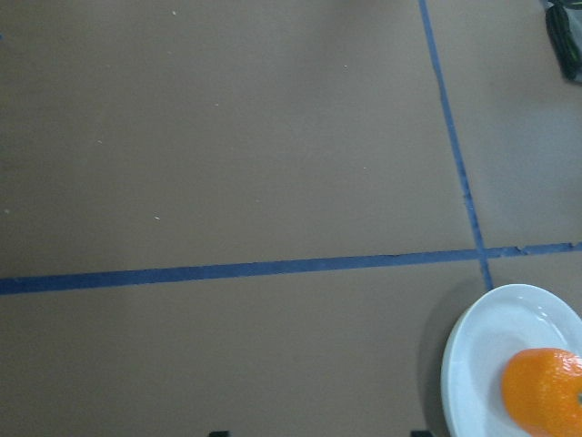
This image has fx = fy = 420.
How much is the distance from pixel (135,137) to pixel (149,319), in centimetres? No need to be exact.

13

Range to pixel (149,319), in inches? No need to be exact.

11

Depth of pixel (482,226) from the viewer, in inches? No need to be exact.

16

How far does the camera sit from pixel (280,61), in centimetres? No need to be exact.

37

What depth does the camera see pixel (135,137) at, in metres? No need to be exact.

0.31

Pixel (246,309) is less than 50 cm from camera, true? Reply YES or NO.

YES

